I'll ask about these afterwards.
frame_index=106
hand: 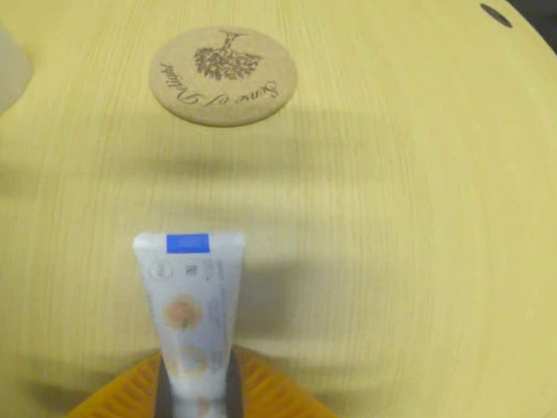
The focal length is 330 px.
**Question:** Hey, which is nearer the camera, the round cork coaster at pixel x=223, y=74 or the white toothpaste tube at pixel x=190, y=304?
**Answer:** The white toothpaste tube.

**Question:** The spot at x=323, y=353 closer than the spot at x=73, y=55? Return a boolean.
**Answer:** True

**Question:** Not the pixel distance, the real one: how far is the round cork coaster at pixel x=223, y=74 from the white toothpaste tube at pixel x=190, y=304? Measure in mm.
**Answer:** 158 mm.

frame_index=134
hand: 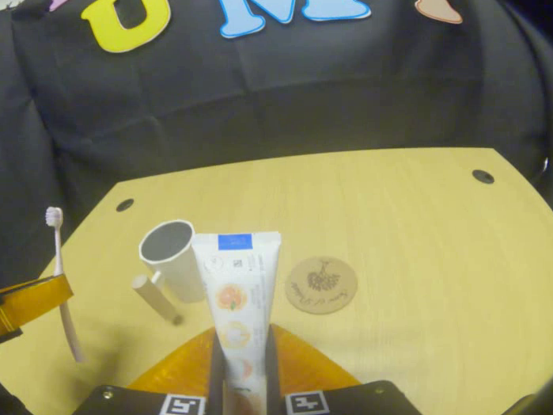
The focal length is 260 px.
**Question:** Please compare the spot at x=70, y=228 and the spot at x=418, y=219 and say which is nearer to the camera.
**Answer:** The spot at x=418, y=219.

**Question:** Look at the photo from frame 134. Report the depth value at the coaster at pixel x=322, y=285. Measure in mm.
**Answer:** 314 mm.

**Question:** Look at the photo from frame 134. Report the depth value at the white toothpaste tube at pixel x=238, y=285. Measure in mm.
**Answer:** 102 mm.

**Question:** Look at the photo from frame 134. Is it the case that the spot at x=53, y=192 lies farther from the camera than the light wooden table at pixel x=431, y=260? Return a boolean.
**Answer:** True

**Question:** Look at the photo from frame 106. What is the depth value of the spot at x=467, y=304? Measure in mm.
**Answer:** 174 mm.

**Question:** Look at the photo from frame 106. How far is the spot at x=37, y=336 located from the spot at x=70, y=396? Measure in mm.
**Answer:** 43 mm.

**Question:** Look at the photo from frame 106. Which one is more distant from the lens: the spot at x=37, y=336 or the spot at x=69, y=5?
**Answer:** The spot at x=69, y=5.

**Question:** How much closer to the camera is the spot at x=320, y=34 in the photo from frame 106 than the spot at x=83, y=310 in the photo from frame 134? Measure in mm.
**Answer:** 92 mm.

